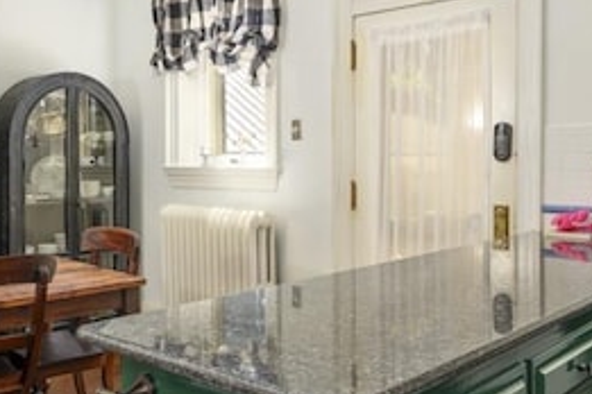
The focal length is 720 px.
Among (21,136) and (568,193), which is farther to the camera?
(21,136)

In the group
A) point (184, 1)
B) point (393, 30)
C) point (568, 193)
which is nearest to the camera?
point (568, 193)

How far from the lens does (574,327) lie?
1.70 meters

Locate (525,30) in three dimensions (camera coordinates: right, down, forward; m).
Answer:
(0.94, -0.70, 3.06)

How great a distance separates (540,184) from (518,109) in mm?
328

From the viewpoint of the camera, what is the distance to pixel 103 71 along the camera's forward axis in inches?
193

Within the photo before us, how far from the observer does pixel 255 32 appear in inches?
156

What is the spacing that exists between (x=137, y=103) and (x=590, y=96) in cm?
292

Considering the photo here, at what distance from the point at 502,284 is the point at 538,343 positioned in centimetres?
37

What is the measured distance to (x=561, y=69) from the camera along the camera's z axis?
298cm

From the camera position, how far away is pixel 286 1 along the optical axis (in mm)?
3944

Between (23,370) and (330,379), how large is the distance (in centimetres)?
173

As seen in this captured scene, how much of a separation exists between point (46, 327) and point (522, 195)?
1.97 meters

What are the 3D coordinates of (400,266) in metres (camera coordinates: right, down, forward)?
(0.31, 0.21, 2.22)

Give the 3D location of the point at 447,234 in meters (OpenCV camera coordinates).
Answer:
(0.68, 0.16, 3.35)

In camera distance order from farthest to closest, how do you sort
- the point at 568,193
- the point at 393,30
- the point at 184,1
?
1. the point at 184,1
2. the point at 393,30
3. the point at 568,193

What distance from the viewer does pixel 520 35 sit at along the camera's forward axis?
3.08 m

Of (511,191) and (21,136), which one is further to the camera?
(21,136)

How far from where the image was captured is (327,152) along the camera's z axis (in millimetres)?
3793

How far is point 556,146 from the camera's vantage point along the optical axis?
3004 mm

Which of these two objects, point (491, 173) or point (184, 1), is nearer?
point (491, 173)

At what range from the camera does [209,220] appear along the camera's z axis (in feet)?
13.5

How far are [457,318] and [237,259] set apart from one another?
2.57m
